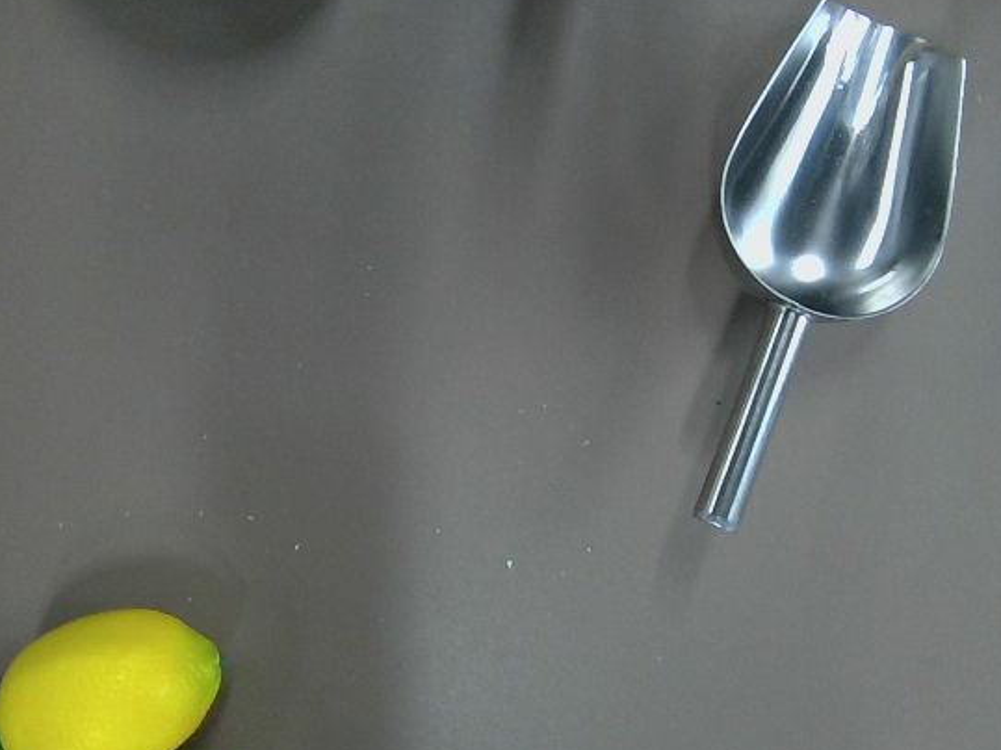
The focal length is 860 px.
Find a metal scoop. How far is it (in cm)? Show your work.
Pixel: (838, 182)
Edges: (701, 518), (907, 35)
Size in the image = sqrt((907 - 701)**2 + (518 - 35)**2) = 525 px
Real size ~ 23.2 cm
Distance = focal length * real size / size in the image = 860 * 23.2 / 525 = 38.0 cm
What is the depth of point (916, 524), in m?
0.40
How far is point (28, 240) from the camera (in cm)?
38.2
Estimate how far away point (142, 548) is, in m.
0.39
